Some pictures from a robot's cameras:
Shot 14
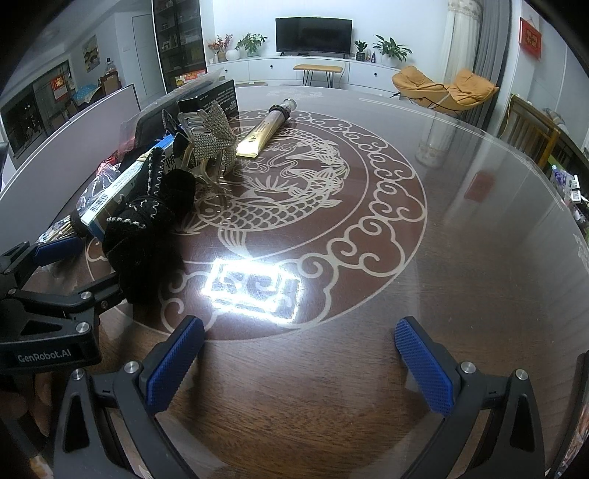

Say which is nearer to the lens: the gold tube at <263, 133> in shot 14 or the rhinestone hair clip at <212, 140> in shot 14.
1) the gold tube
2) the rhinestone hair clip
2)
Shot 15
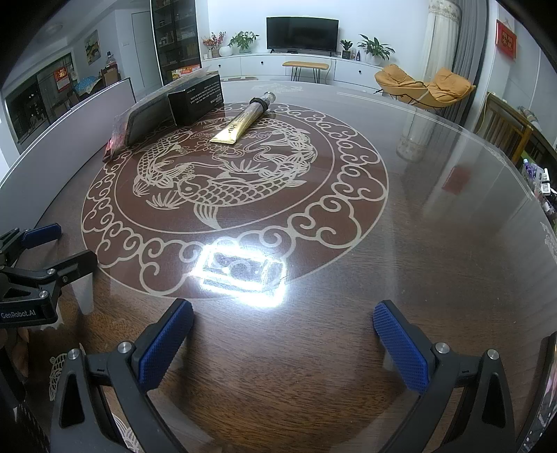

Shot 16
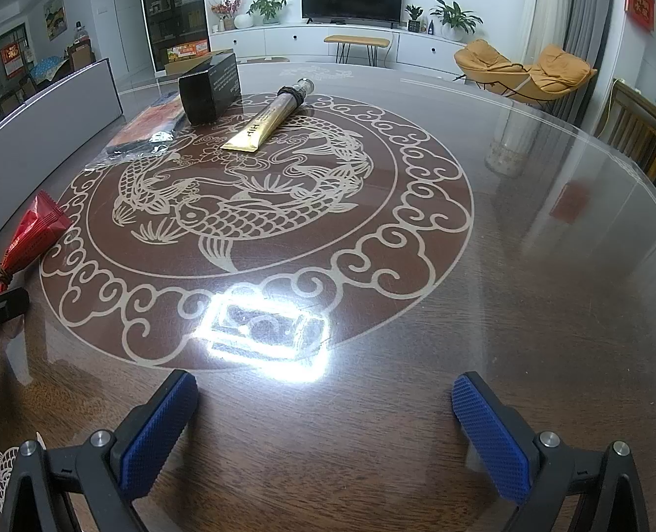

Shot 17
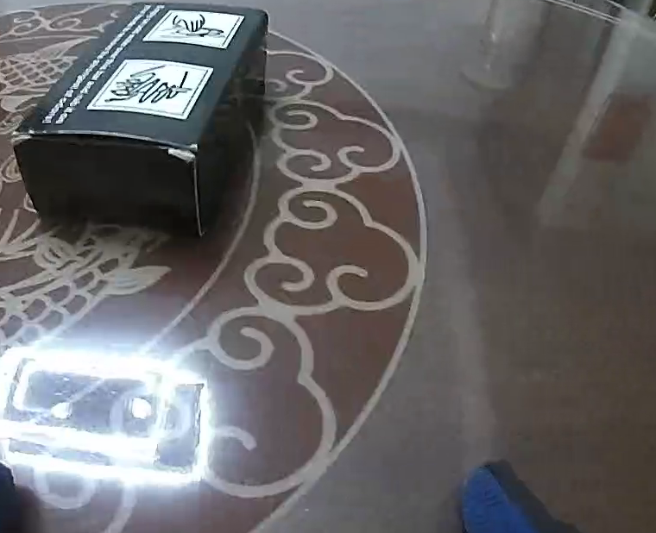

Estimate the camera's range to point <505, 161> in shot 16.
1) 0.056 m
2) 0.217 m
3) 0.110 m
2)
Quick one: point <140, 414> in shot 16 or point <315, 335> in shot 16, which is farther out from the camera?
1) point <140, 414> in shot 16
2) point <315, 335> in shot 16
2)
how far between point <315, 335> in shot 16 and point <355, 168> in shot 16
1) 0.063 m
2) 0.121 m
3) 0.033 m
2)
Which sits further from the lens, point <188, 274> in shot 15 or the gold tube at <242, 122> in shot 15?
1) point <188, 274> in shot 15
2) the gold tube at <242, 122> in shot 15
2)
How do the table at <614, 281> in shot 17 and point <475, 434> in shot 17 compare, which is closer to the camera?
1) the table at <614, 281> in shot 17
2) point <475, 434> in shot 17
2)
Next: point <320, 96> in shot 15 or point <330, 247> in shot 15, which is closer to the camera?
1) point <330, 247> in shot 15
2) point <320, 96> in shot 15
1)
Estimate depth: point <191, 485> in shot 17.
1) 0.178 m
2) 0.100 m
2)
